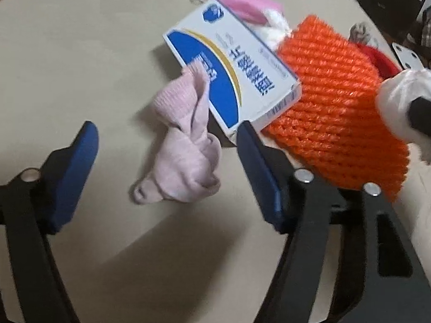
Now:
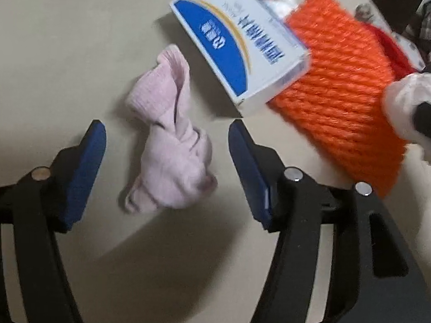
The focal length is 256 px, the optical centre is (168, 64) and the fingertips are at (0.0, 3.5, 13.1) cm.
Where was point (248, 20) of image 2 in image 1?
[239, 52]
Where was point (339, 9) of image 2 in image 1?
[332, 34]
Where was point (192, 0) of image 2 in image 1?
[185, 31]
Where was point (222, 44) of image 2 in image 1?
[214, 76]
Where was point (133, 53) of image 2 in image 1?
[128, 84]
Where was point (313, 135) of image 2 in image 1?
[307, 161]
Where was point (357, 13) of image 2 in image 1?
[351, 34]
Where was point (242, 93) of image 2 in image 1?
[234, 125]
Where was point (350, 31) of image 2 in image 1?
[343, 55]
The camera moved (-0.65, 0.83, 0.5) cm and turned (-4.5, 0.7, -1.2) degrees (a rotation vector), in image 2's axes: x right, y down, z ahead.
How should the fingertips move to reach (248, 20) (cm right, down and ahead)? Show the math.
In image 1: (239, 52)
Lens distortion: too large to triangulate
Depth by eye ≈ 16.1 cm
Right of the camera ≈ 5.3 cm
Down from the camera ≈ -2.8 cm
Offset = (right, down, depth) − fingertips = (5.3, -2.8, 16.1) − (0.0, 3.5, 13.1) = (5.3, -6.3, 3.0) cm
Between the fingers? no
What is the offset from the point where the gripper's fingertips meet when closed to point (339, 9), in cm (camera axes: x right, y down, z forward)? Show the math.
In image 1: (332, 34)
Lens distortion: too large to triangulate
Depth by eye ≈ 15.9 cm
Right of the camera ≈ 13.0 cm
Down from the camera ≈ -4.1 cm
Offset = (right, down, depth) − fingertips = (13.0, -4.1, 15.9) − (0.0, 3.5, 13.1) = (13.0, -7.6, 2.8) cm
Between the fingers? no
